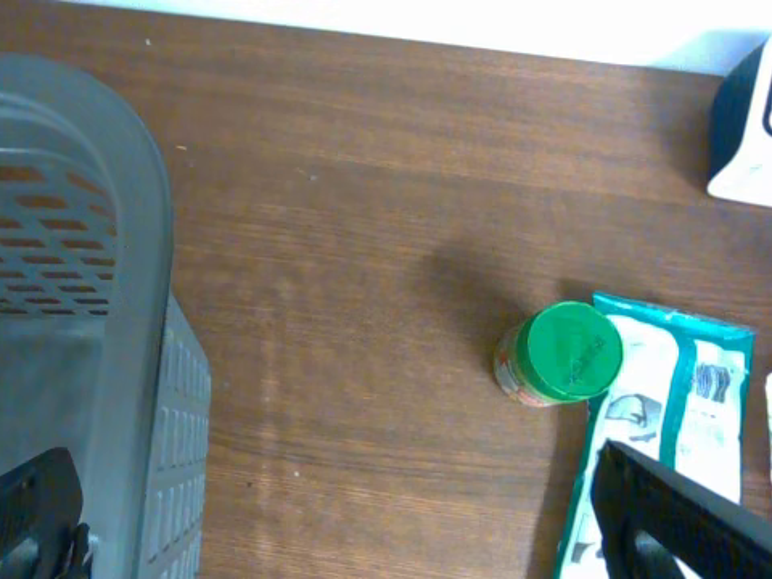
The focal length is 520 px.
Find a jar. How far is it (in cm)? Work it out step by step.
Position in the image: (560, 351)
Edge pixels: (550, 305), (564, 402)
Size in pixels = sqrt((564 - 550)^2 + (402 - 305)^2) = 98 px
Real size ≈ 6.6 cm
Depth = focal length * real size / size in pixels = 520 * 6.6 / 98 = 35.0 cm
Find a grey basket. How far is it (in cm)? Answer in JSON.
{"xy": [10, 344], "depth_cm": 41.4}
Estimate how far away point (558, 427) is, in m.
0.420
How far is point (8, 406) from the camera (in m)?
0.400
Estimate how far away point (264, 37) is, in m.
0.528
